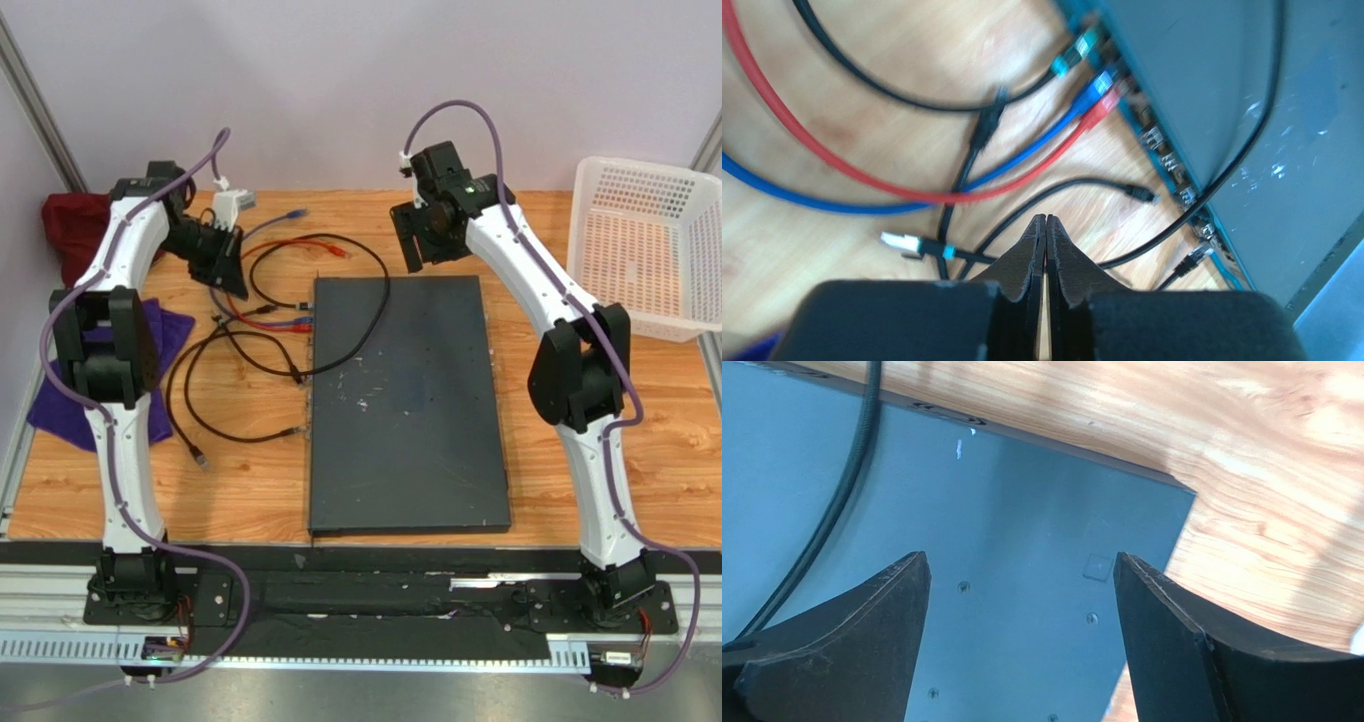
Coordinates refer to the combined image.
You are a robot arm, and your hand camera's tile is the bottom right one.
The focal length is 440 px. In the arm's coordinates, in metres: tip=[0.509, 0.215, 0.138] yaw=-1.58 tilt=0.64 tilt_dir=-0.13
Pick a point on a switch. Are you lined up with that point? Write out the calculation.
Switch: at (1001, 511)
Spot straight below the gripper: (1009, 510)
Error right in the image: about -0.004 m
Error up in the image: about 0.000 m
Image right, in the arm's axes = (cos(yaw), sin(yaw)) = (cos(-1.58), sin(-1.58)) = (-0.009, -1.000)
Image up, in the arm's axes = (-sin(yaw), cos(yaw)) = (1.000, -0.009)
Move = error right * image right + error up * image up = -0.004 * (-0.009, -1.000) + 0.000 * (1.000, -0.009) = (0.000, 0.004) m
Target = tip + move = (0.509, 0.215) + (0.000, 0.004) = (0.509, 0.219) m
Length of the move = sqrt(0.000^2 + 0.004^2) = 0.004 m
Lined up (within 0.02 m)? 0.004 < 0.02, so yes
